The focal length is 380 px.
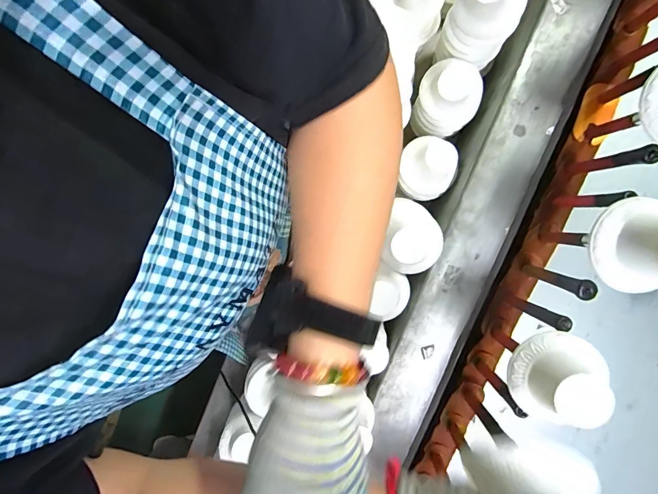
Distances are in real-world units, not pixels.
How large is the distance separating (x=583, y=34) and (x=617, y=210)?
337 mm

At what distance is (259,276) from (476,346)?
428 millimetres

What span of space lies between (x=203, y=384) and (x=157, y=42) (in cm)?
97.4

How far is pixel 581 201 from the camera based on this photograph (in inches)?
19.41

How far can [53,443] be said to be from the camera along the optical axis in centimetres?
24.5

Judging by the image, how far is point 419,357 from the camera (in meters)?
0.596

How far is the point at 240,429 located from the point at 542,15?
0.801 meters

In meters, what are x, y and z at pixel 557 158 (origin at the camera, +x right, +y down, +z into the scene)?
(0.342, -0.133, 0.564)

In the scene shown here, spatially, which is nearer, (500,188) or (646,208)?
(646,208)

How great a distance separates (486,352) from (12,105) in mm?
590

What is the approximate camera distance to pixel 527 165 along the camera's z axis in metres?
0.573

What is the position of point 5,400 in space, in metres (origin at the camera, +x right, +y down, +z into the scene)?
(-0.157, 0.074, 0.182)

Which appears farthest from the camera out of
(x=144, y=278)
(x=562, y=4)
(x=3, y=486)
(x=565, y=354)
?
(x=562, y=4)

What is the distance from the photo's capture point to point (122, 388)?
0.813 feet

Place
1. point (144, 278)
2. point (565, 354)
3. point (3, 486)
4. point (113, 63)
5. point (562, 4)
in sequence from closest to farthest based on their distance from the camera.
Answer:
point (113, 63), point (144, 278), point (3, 486), point (565, 354), point (562, 4)

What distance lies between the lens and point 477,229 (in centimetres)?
58.0

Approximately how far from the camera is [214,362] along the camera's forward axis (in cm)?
101.0

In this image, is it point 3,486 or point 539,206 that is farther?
point 539,206

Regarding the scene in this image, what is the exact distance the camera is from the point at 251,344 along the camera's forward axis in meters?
0.285

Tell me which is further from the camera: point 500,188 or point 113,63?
point 500,188

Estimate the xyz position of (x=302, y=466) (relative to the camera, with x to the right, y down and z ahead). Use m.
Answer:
(-0.015, 0.127, 0.218)

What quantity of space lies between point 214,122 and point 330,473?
0.214 meters

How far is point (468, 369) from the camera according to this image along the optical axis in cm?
57.4
